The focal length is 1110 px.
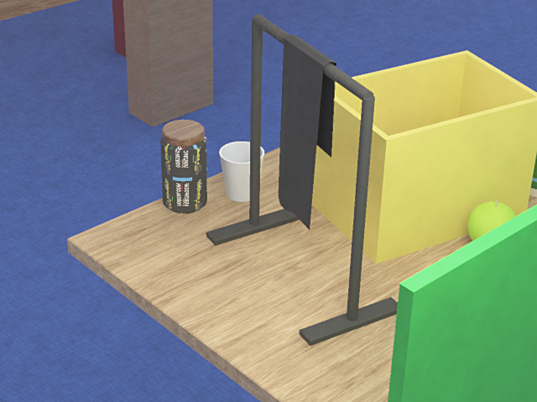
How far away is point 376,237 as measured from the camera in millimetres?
1713

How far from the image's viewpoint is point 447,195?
5.707 ft

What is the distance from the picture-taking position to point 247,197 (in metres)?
1.88

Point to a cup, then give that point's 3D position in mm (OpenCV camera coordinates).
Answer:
[237,169], at (-50, -52, 1836)

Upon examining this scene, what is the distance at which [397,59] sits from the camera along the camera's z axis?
443.5 centimetres

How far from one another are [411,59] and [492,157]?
2744mm

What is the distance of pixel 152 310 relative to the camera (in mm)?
1646

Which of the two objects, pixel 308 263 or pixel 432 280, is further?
pixel 308 263

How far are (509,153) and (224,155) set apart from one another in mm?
470

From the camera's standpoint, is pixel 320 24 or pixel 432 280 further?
pixel 320 24

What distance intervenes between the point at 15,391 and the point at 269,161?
43.87 inches

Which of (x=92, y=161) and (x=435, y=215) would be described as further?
(x=92, y=161)

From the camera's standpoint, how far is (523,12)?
4.87 m

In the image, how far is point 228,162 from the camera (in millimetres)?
1835

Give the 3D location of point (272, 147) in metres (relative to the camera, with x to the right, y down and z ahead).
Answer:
(0.013, -0.182, 3.805)

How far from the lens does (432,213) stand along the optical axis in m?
1.74

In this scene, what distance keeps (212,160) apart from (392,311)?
7.089 feet

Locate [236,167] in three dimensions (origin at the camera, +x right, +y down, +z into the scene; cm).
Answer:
(-5.3, -5.5, 183.5)
